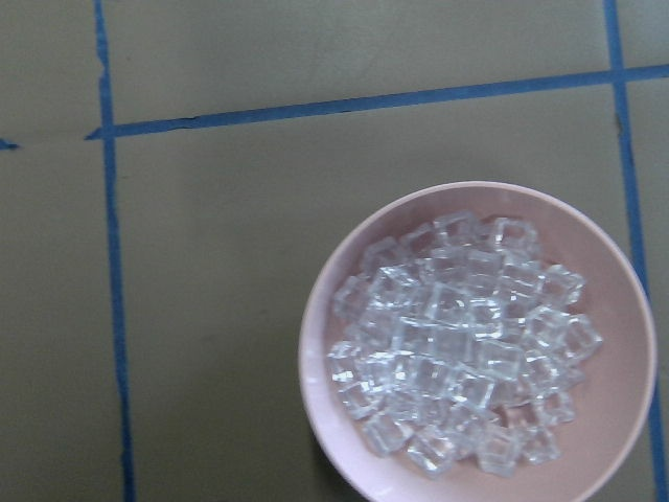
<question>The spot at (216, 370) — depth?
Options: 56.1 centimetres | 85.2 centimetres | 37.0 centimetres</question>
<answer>37.0 centimetres</answer>
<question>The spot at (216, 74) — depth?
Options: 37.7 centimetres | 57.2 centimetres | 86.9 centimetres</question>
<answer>37.7 centimetres</answer>
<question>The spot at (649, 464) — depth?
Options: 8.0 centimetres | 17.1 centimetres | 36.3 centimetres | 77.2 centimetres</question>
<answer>36.3 centimetres</answer>
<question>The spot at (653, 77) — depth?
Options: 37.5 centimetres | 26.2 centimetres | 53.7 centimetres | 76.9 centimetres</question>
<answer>37.5 centimetres</answer>
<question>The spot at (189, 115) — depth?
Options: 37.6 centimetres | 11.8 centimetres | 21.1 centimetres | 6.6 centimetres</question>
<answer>37.6 centimetres</answer>
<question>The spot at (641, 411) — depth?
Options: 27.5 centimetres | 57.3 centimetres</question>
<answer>27.5 centimetres</answer>
